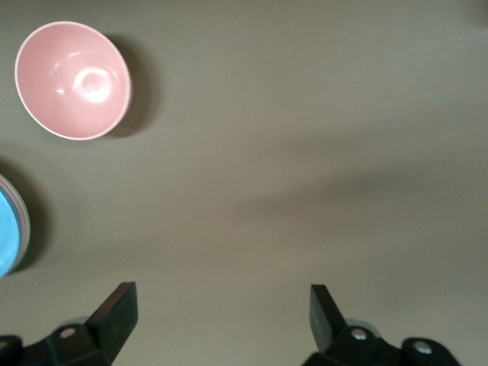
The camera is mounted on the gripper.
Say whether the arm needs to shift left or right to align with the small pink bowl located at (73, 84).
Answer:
left
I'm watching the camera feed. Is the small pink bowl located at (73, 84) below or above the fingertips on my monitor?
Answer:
above
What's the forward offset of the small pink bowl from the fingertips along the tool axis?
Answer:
~25.3 cm
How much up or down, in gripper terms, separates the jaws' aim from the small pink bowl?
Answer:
up by 16.7 cm
